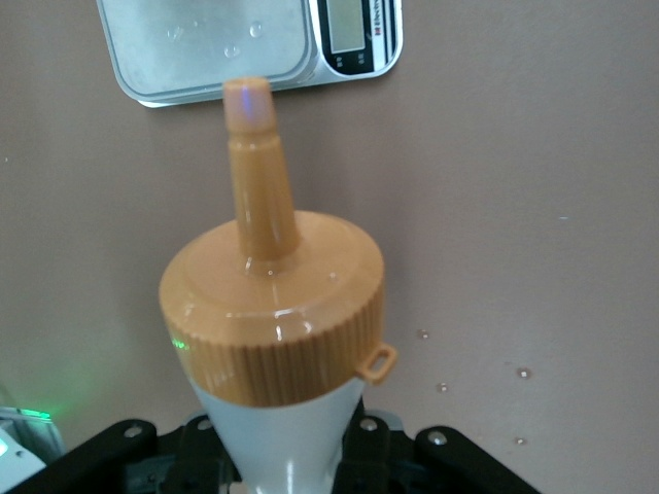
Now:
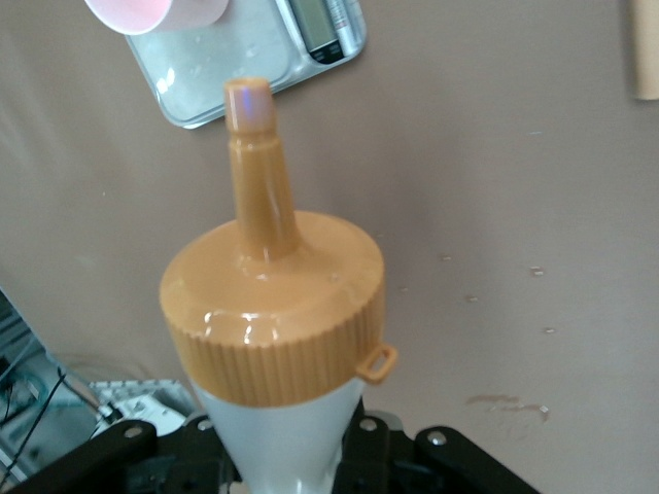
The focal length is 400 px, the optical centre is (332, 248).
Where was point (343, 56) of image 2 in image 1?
[368, 69]
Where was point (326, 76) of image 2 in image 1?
[341, 88]
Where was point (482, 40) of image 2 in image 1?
[532, 98]
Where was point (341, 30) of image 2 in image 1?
[372, 38]
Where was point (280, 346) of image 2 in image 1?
moved
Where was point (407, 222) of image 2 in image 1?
[390, 284]
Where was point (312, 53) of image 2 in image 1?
[332, 55]
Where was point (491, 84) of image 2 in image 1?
[529, 151]
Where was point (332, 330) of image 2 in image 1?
moved
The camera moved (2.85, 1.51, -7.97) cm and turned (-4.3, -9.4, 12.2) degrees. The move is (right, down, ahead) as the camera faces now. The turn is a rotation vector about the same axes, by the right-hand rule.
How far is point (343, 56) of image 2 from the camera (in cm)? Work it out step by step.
In image 1: (368, 69)
Lens distortion: small
With the camera's turn undone = (368, 69) rotated by (4.3, 9.4, -12.2) degrees = (393, 16)
Disparity in x = 393 − 343 = 50 px
Pixels from centre = 393 − 332 = 61 px
Depth = (focal length × move right − pixels from centre × move ahead) ÷ disparity = (400 × 2.85 − 61 × (-7.97)) ÷ 50 = (1140 − (-486.17)) ÷ 50 = 1626.17 ÷ 50 = 32.5 cm
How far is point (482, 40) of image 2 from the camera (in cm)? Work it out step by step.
In image 1: (532, 98)
Lens distortion: small
With the camera's turn undone = (532, 98) rotated by (4.3, 9.4, -12.2) degrees = (585, -7)
Disparity in x = 585 − 482 = 103 px
Pixels from centre = 585 − 332 = 253 px
Depth = (focal length × move right − pixels from centre × move ahead) ÷ disparity = (400 × 2.85 − 253 × (-7.97)) ÷ 103 = (1140 − (-2016.41)) ÷ 103 = 3156.41 ÷ 103 = 30.6 cm
